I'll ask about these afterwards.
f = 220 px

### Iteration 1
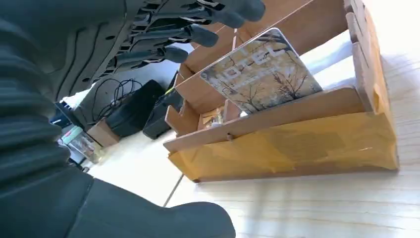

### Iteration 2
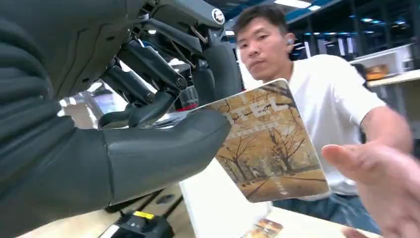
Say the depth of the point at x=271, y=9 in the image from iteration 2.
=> 22.5 inches
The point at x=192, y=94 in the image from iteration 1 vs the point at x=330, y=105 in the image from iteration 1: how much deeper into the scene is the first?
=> 5.3 inches
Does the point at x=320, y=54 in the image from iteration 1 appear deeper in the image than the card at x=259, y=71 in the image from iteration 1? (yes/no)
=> Yes
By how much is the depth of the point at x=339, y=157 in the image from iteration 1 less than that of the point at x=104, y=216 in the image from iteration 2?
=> 19.0 inches
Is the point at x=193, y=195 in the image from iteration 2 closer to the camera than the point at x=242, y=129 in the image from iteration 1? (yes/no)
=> No
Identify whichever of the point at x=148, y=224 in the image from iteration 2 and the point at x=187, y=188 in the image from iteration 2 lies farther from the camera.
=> The point at x=148, y=224 in the image from iteration 2
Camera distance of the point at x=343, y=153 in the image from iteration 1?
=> 5.3 inches
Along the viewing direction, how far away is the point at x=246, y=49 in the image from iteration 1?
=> 4.2 inches
